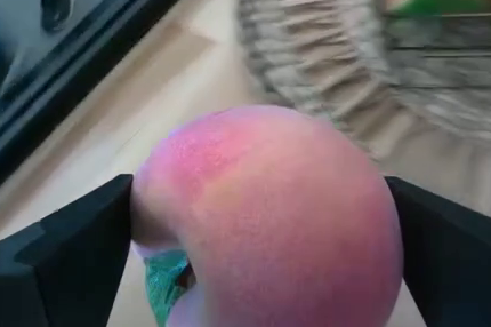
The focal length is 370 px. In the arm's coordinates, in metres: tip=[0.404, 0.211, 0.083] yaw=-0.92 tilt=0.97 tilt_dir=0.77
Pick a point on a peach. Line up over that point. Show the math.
Peach: at (268, 217)
Spot straight below the gripper: (260, 193)
Gap right in the image ≈ 0.004 m
Gap up in the image ≈ -0.018 m
Image right, in the arm's axes = (cos(yaw), sin(yaw)) = (cos(-0.92), sin(-0.92)) = (0.606, -0.796)
Image up, in the arm's axes = (-sin(yaw), cos(yaw)) = (0.796, 0.606)
Move = gap right × image right + gap up × image up = 0.004 × (0.606, -0.796) + (-0.018) × (0.796, 0.606) = (-0.012, -0.014) m
Target = tip + move = (0.404, 0.211) + (-0.012, -0.014) = (0.392, 0.197) m
Distance to move = √((-0.012)² + (-0.014)²) = 0.018 m
Lined up already (within 0.02 m)? 0.018 < 0.02, so yes
